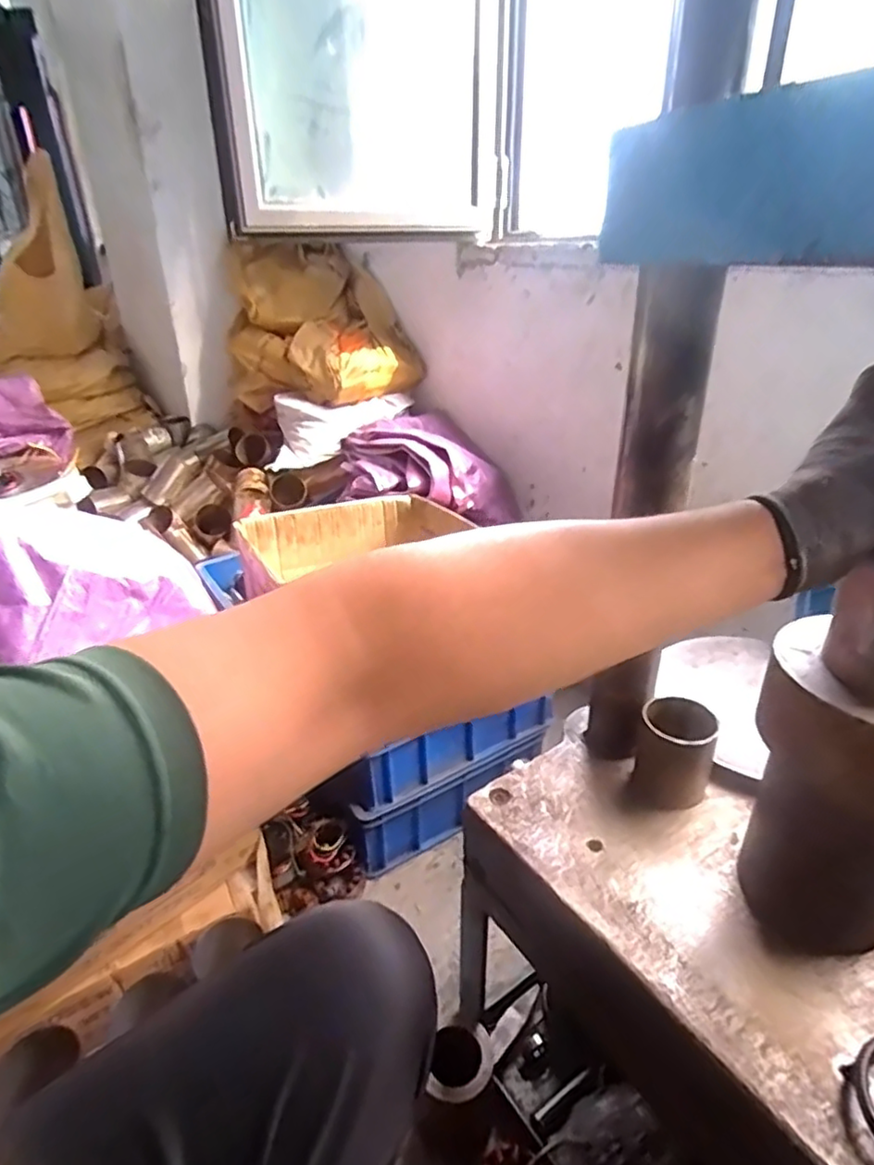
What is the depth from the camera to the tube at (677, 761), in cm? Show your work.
Edge pixels: (686, 698), (661, 811)
Physical size parallel to the image plane ≈ 11.3 cm
Size in pixels = √((686 − 661)² + (811 − 698)²) = 116 px
Focal length ≈ 640 px
Depth = focal length × physical size ÷ size in pixels = 640 × 11.3 ÷ 116 = 62.3 cm
